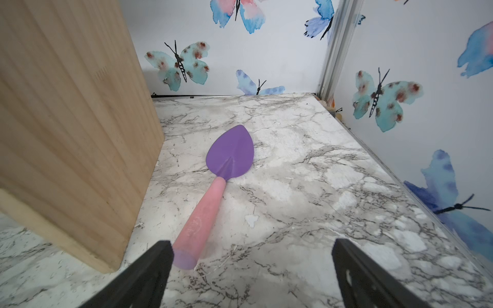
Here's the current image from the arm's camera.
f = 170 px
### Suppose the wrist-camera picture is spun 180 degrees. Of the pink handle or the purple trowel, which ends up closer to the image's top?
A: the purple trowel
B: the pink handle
B: the pink handle

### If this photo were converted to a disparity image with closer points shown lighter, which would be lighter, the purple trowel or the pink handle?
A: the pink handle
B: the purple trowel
A: the pink handle

